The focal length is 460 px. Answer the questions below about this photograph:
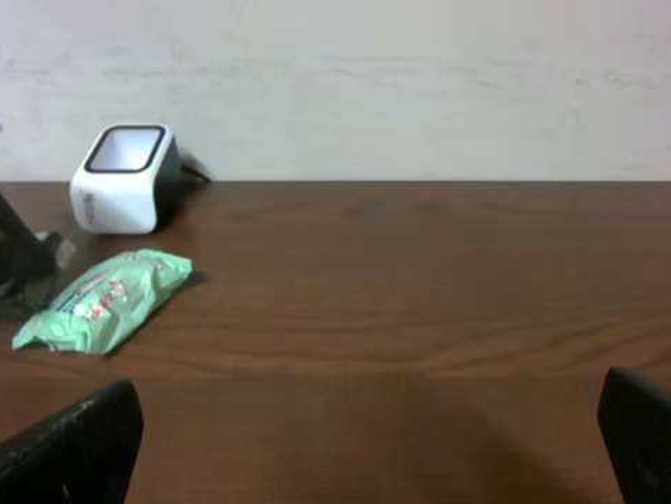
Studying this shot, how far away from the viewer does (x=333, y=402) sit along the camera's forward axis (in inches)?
11.71

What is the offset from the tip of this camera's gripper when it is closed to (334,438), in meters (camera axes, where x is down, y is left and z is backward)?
(0.078, 0.005, -0.179)

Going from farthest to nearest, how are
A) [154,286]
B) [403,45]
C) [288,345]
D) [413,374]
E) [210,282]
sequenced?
[403,45]
[210,282]
[154,286]
[288,345]
[413,374]

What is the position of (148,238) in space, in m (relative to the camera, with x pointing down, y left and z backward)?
(-0.014, 0.197, -0.490)

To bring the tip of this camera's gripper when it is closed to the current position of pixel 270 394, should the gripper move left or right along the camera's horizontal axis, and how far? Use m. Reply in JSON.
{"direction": "left", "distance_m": 0.048}

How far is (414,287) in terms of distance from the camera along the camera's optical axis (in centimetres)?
40.1

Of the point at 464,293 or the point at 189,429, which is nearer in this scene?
the point at 189,429

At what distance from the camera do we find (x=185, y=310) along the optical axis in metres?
0.39

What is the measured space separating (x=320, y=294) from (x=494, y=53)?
35.9 cm

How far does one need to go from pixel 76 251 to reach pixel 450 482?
415 mm

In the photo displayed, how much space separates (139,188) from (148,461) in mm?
291

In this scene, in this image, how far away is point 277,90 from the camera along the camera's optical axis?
1.818ft

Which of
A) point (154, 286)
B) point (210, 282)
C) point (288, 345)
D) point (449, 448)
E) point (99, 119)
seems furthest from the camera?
point (99, 119)

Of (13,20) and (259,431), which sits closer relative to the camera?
(259,431)

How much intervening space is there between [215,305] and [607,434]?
336mm

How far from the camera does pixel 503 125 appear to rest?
56.5 cm

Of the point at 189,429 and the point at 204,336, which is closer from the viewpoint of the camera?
the point at 189,429

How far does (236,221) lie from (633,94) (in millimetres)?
509

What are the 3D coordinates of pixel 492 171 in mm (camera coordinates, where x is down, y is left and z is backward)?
(-108, -212, -598)

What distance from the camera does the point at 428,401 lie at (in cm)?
29.4

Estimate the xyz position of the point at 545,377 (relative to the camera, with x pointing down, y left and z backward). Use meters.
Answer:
(0.087, -0.147, -0.308)

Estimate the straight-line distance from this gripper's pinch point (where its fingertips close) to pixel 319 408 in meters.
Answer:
0.21

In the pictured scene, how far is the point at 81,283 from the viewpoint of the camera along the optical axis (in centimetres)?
35.9

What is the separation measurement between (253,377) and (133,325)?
0.361 ft

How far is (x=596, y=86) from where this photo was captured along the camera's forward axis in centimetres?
53.7

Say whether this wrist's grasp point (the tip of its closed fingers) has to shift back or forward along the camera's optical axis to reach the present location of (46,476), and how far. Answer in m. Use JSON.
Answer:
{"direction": "back", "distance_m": 0.025}

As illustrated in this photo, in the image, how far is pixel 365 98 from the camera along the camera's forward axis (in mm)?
555
